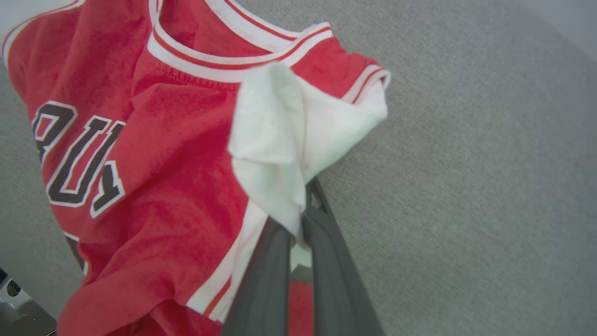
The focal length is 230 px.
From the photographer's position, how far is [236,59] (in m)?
0.158

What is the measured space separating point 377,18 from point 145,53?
0.178 metres

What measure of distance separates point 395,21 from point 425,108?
8.0cm

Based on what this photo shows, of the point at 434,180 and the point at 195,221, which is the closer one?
the point at 195,221

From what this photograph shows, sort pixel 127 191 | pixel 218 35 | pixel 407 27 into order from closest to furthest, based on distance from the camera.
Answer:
pixel 127 191, pixel 218 35, pixel 407 27

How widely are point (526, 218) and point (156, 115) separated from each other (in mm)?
281

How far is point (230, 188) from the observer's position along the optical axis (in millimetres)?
144

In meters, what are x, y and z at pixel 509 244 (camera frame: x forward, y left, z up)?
(0.170, -0.165, -0.061)

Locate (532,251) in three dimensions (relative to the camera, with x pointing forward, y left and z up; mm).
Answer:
(171, -188, -68)

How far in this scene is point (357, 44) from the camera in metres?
0.180

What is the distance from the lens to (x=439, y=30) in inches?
7.61

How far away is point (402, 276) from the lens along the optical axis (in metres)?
0.161

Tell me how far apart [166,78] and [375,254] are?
0.185 metres

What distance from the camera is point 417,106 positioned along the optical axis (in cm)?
17.7

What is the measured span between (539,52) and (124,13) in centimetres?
36.3

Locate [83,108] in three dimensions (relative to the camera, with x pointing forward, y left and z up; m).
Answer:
(0.142, 0.139, 0.037)

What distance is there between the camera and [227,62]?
0.156 m

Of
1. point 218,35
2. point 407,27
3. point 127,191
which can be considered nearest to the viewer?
point 127,191

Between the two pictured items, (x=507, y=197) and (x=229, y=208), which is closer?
(x=229, y=208)

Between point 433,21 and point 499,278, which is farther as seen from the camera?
point 433,21

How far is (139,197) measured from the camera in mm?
134

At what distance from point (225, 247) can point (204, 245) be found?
0.042ft

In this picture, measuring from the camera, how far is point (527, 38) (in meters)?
0.209
